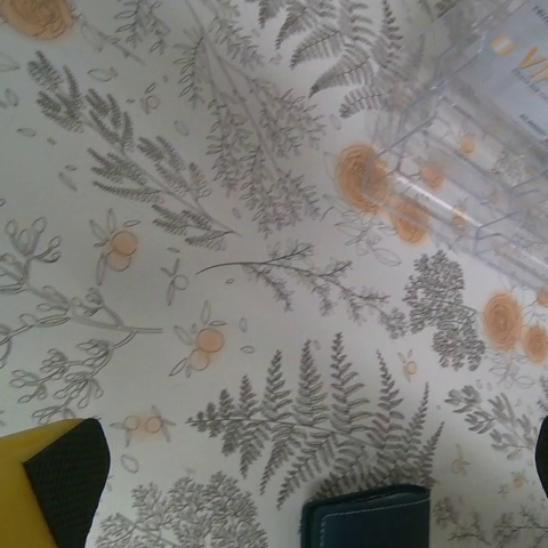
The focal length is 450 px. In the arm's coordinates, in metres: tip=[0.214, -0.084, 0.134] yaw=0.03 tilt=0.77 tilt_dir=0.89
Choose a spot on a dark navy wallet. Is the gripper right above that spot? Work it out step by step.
Dark navy wallet: at (385, 516)
Going straight down, the gripper lands at: (172, 380)
Gap right in the image ~ 0.102 m
Gap up in the image ~ -0.075 m
Image right, in the arm's axes = (cos(yaw), sin(yaw)) = (cos(0.03), sin(0.03)) = (1.000, 0.030)
Image up, in the arm's axes = (-sin(yaw), cos(yaw)) = (-0.030, 1.000)
Move = gap right * image right + gap up * image up = 0.102 * (1.000, 0.030) + (-0.075) * (-0.030, 1.000) = (0.104, -0.072) m
New position = tip + move = (0.214, -0.084) + (0.104, -0.072) = (0.318, -0.156) m
Length of the move = sqrt(0.104**2 + (-0.072)**2) = 0.126 m
Lined up (within 0.02 m)? 0.126 >= 0.02, so no
